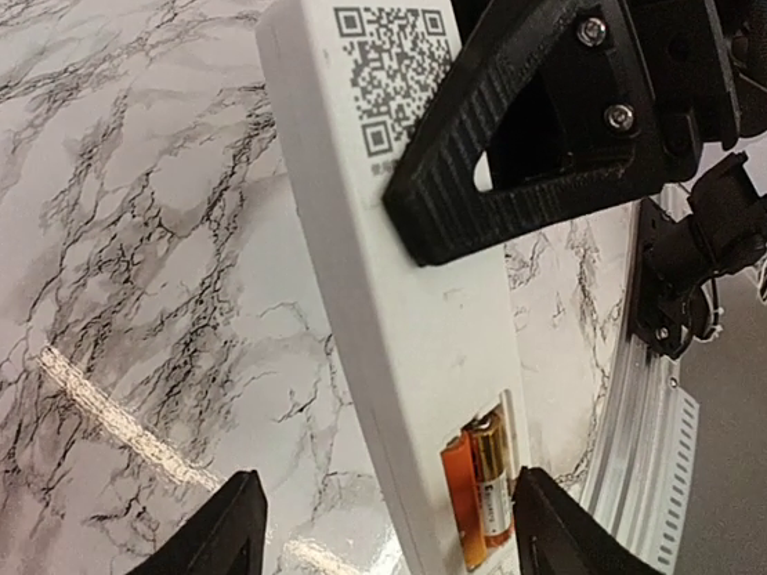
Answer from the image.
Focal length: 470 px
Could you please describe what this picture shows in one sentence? A black robotic gripper is near a white device with an open battery compartment, above a white surface with dark marble-like veining.
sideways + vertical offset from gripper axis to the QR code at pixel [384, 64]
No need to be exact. 0.00 m left; 0.09 m up
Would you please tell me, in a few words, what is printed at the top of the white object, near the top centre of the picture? A QR code
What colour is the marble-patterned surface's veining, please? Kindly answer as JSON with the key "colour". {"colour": "grey"}
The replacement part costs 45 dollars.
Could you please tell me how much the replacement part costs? 45 dollars
